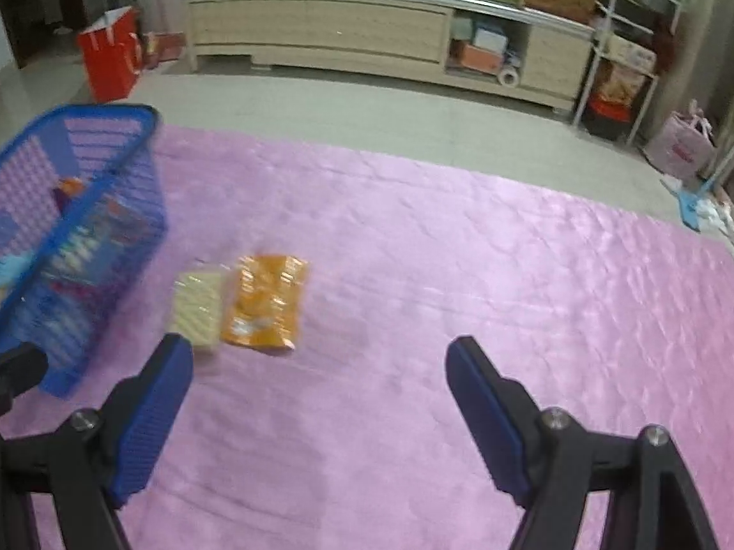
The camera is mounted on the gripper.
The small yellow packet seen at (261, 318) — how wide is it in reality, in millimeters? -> Probably around 57 mm.
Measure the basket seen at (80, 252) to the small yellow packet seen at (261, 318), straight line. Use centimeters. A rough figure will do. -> My estimate is 16 cm.
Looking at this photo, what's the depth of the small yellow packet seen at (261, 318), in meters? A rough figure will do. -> It's about 0.32 m away.
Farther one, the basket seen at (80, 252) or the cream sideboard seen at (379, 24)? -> Farther: the cream sideboard
